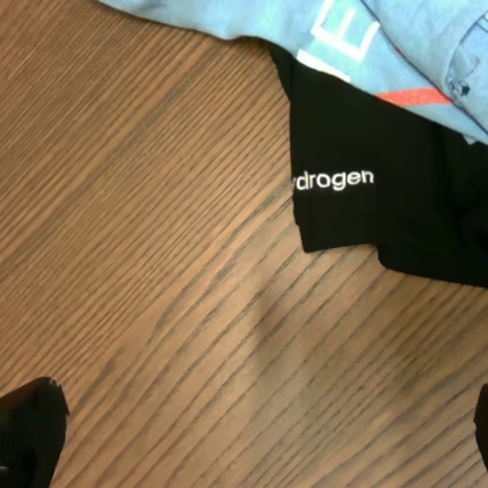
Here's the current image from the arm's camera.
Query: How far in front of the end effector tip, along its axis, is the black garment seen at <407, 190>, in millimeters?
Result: 135
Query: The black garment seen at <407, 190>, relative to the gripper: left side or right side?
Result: right
